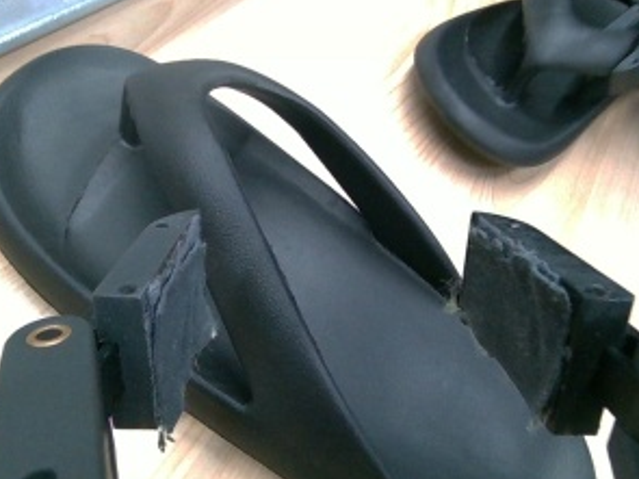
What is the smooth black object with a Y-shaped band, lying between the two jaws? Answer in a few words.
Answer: A flip-flop sandal
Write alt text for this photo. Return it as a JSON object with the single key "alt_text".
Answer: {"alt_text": "Robot gripper with worn, frayed finger pads above a black thong sandal on a light wood surface, with part of another black item of footwear at the upper right."}
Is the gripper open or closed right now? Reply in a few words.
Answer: It is open
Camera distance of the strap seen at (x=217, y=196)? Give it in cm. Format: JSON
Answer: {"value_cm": 14.6}
